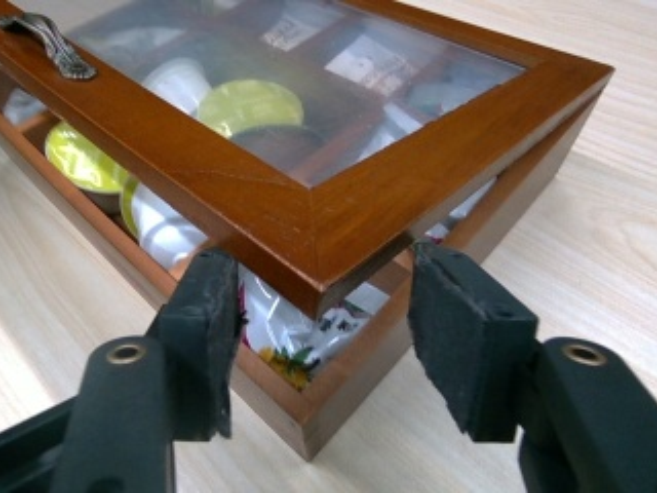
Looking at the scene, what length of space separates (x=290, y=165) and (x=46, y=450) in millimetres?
92

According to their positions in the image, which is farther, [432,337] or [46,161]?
[46,161]

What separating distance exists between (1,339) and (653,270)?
29.5 centimetres

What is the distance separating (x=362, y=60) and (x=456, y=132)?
0.080 m

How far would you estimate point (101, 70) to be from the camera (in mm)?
145

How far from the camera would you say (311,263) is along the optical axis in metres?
0.083

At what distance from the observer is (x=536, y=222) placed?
229mm

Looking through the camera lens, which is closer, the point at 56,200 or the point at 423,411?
the point at 423,411

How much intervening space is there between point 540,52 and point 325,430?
18.2 cm

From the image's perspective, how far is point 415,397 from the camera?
0.577ft

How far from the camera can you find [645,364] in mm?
185

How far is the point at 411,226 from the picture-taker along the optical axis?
9.5cm

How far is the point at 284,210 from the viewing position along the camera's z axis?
92 mm

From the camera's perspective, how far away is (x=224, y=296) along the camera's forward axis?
7.9 cm

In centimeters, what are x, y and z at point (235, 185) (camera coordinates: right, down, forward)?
(-2.0, -1.3, 9.6)

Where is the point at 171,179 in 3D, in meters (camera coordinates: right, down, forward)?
(-0.034, -0.015, 0.095)

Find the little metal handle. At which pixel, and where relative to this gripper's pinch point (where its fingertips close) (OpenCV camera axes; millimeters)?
(46, 42), offset (-95, -77, 31)

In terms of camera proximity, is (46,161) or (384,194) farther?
(46,161)
